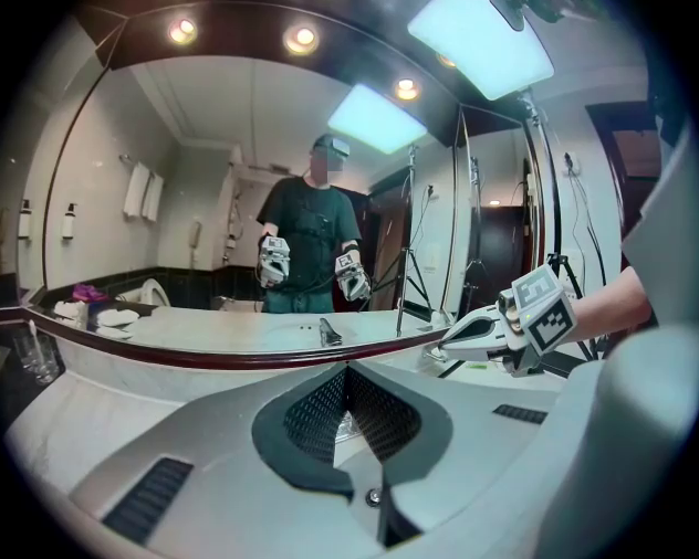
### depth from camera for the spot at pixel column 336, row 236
approx. 942 mm

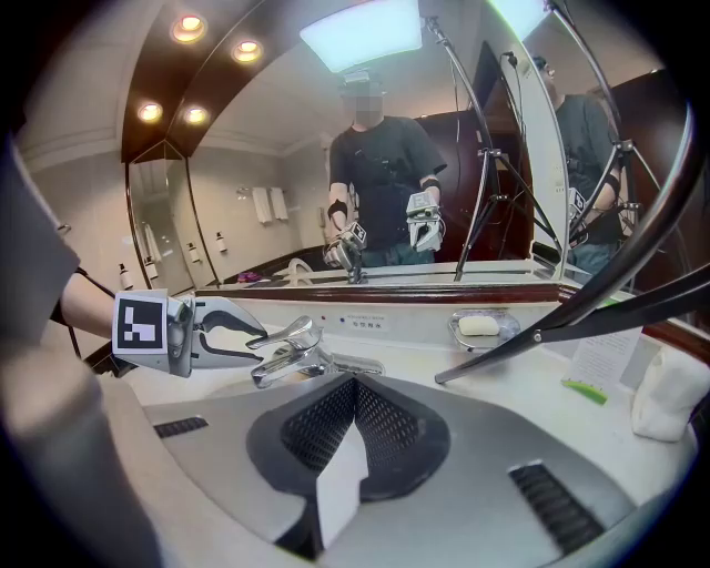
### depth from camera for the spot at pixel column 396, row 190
approx. 716 mm

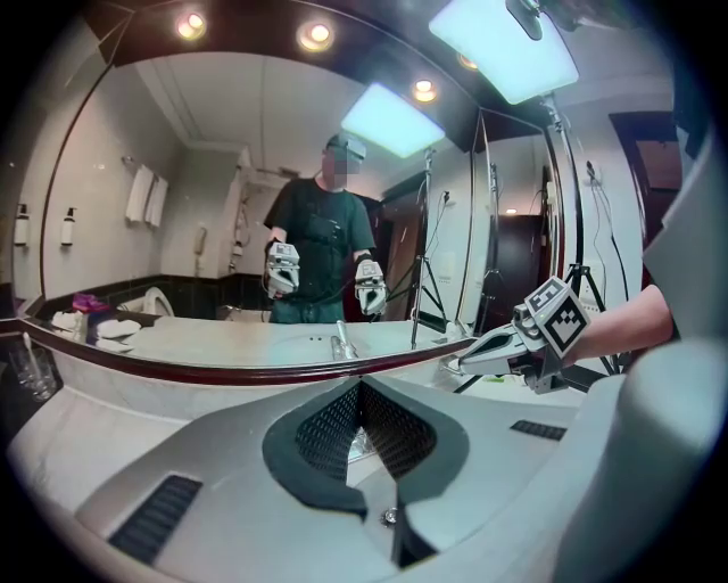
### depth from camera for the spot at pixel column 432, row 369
approx. 463 mm

